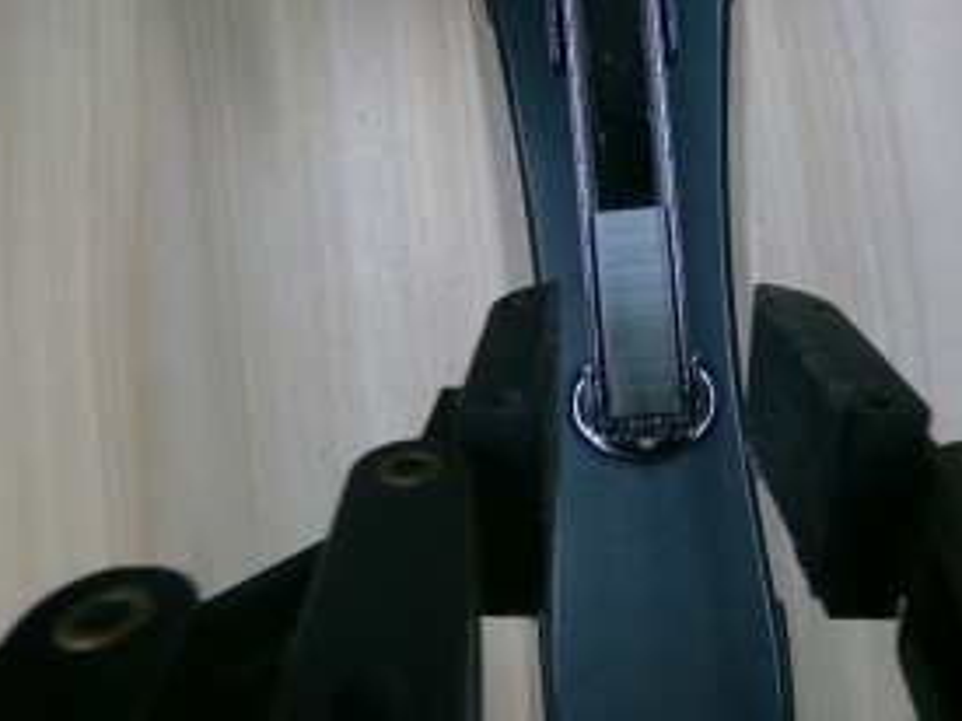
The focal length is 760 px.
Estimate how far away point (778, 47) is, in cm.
16.6
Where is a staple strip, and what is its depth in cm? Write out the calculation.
Pixel: (634, 309)
Edges: (630, 208), (644, 414)
Apparent size = sqrt((644 - 630)**2 + (414 - 208)**2) = 206 px
Actual size ~ 3.4 cm
Distance = focal length * actual size / apparent size = 760 * 3.4 / 206 = 12.5 cm
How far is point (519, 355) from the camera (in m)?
0.084
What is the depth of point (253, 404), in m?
0.170
